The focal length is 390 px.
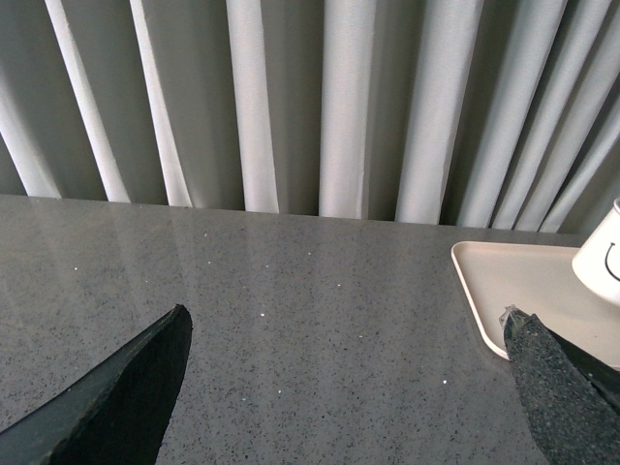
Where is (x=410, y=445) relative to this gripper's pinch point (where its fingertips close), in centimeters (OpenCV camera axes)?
(7.6, 15.2, 22.1)

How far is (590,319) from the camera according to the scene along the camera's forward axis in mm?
453

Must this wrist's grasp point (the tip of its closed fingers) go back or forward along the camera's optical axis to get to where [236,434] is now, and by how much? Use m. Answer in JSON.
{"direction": "forward", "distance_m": 0.225}

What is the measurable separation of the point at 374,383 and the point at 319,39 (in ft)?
1.52

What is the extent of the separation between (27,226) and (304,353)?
0.53m

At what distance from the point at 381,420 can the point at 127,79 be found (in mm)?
598

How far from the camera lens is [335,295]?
1.600 feet

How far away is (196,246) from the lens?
580 millimetres

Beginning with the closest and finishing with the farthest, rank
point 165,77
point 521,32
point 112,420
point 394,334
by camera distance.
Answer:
1. point 112,420
2. point 394,334
3. point 521,32
4. point 165,77

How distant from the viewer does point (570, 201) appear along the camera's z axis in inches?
23.41

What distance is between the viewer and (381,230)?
635 millimetres

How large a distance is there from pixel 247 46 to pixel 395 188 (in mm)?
324

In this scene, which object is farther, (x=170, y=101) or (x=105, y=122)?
(x=105, y=122)

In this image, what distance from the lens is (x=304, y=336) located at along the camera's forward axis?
1.400ft

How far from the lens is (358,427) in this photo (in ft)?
1.10

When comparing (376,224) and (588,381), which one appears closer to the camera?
(588,381)

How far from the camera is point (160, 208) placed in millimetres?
684

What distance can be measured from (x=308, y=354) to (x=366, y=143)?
13.07 inches

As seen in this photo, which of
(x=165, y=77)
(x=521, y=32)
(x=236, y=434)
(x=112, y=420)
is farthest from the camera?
(x=165, y=77)

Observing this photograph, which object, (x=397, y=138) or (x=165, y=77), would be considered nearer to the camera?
(x=165, y=77)

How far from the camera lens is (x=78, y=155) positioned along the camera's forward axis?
2.322 feet

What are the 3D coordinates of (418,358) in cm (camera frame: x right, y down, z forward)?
(11.4, 12.6, 40.3)

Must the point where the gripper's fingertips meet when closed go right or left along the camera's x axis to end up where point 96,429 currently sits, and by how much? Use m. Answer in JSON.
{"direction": "left", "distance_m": 0.044}

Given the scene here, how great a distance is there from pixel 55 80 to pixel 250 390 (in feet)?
1.99

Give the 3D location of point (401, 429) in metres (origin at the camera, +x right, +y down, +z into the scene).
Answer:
(0.080, 0.166, 0.334)

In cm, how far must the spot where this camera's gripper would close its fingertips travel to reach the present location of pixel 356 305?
37.8

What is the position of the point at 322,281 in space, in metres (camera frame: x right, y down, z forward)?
(0.017, 0.057, 0.513)
